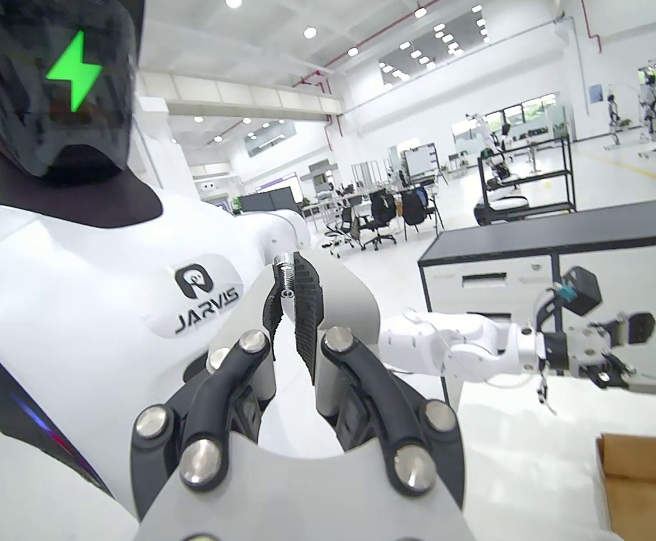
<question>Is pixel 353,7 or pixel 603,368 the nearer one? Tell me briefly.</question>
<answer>Pixel 603,368, it seems.</answer>
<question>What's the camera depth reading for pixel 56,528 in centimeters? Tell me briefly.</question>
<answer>119.1 centimetres from the camera.</answer>
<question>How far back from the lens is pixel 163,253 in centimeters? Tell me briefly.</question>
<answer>24.7 centimetres or so.</answer>
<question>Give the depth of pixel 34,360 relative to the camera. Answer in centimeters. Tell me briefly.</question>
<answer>About 18.0 centimetres from the camera.</answer>
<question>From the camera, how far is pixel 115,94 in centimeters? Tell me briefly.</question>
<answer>26.3 centimetres.</answer>
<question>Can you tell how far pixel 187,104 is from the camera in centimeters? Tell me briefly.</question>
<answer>Close to 477.4 centimetres.</answer>
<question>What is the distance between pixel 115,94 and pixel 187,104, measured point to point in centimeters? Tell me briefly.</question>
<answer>Roughly 576.6 centimetres in a straight line.</answer>
